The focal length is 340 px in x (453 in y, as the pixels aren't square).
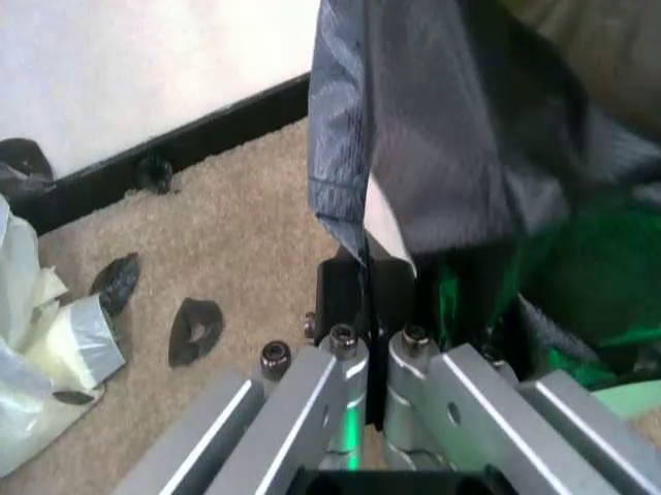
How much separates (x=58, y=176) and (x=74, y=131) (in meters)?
0.06

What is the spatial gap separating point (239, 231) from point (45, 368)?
0.719 ft

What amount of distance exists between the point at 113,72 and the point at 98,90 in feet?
0.09

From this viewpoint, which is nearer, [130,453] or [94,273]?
[130,453]

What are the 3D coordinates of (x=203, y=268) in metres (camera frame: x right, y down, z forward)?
(-0.153, 0.017, 0.415)

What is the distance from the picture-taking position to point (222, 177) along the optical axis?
47.6 cm

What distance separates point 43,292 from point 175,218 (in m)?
0.15

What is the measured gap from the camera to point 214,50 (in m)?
0.42

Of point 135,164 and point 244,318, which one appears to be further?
point 135,164

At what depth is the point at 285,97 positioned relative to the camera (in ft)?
1.59

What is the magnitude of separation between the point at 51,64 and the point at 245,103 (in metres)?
0.22

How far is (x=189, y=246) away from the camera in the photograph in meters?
0.43

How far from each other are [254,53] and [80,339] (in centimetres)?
32.1

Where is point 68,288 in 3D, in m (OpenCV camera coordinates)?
(-0.331, 0.036, 0.426)

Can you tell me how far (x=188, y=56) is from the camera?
41.3 cm

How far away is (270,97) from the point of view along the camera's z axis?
47.7cm

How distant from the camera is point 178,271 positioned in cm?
41.8

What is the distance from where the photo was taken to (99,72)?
0.39 meters

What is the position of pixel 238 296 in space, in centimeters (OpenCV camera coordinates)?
(-10.4, 4.0, 39.2)

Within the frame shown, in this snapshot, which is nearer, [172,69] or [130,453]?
[130,453]

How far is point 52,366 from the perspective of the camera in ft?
1.08
